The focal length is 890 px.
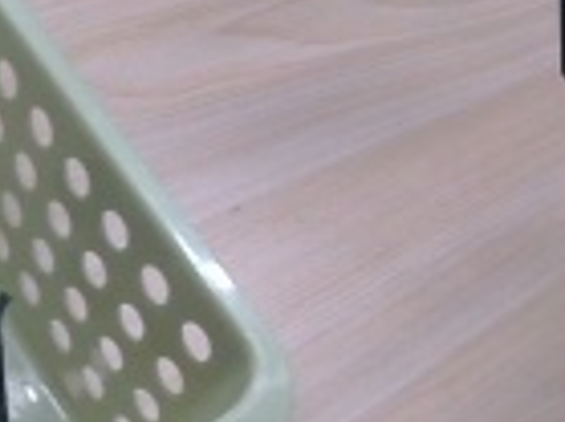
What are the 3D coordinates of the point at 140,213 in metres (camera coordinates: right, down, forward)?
(-0.029, 0.001, 0.179)

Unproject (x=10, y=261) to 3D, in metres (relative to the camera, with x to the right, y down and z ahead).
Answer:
(-0.071, 0.013, 0.227)

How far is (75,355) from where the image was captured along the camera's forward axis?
21.8 cm

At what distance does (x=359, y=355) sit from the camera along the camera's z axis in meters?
0.28

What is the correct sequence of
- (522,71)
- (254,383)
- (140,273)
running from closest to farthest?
(254,383) < (140,273) < (522,71)

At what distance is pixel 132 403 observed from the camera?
0.20 meters

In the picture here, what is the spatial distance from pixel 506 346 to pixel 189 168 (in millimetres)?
128

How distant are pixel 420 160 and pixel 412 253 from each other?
4.9cm

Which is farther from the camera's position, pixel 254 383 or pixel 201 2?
pixel 201 2

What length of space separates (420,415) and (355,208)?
81 millimetres

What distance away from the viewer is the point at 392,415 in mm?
276

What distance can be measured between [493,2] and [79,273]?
309mm

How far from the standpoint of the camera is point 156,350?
0.622 ft

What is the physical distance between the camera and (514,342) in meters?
0.32

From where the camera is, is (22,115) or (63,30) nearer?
(22,115)

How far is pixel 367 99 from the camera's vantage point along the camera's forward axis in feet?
1.19

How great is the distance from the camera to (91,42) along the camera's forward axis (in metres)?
0.32
